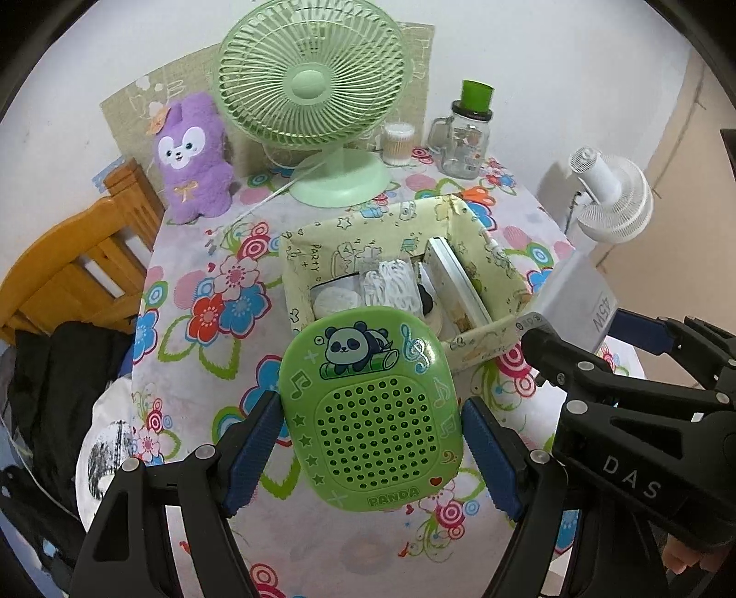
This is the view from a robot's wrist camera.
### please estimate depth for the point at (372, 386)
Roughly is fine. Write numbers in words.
eleven centimetres

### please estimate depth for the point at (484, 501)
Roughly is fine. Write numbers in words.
twenty-two centimetres

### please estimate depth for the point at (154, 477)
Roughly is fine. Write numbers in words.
six centimetres

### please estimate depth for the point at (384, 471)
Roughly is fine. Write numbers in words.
eleven centimetres

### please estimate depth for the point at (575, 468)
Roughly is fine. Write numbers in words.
six centimetres

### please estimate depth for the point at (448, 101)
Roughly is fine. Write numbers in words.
forty-three centimetres

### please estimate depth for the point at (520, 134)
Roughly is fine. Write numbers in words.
fifty-three centimetres

